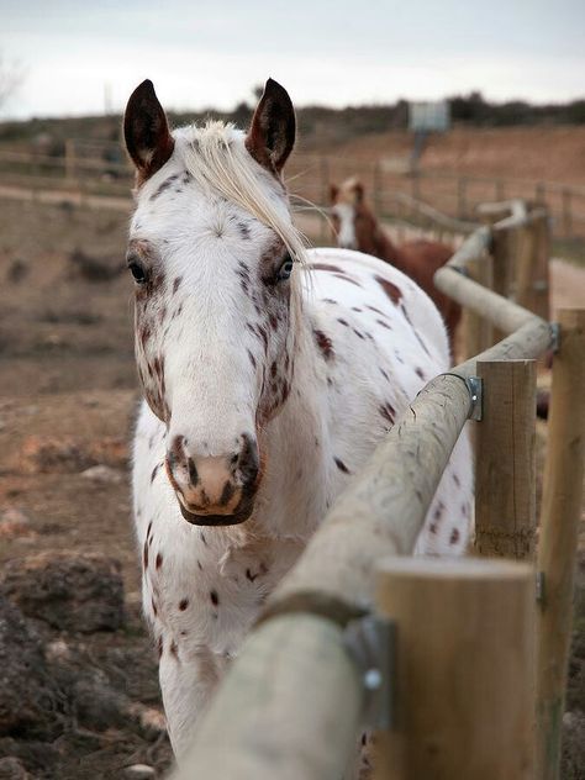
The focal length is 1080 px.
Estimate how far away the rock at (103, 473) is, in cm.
737.9
